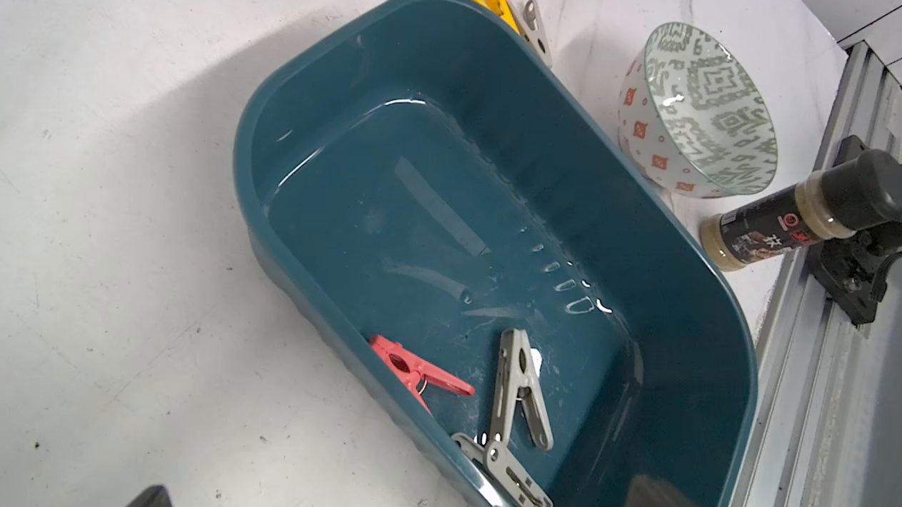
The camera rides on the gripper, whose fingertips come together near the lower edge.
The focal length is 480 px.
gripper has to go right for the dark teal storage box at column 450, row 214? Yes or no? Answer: Yes
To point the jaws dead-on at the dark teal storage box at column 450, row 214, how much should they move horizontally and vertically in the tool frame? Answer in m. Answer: Right 0.036 m / down 0.025 m
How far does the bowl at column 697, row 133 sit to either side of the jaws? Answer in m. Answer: Right 0.236 m
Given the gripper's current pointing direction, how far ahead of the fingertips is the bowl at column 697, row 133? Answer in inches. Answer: 11.5 in
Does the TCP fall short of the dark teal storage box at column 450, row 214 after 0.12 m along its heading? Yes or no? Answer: Yes
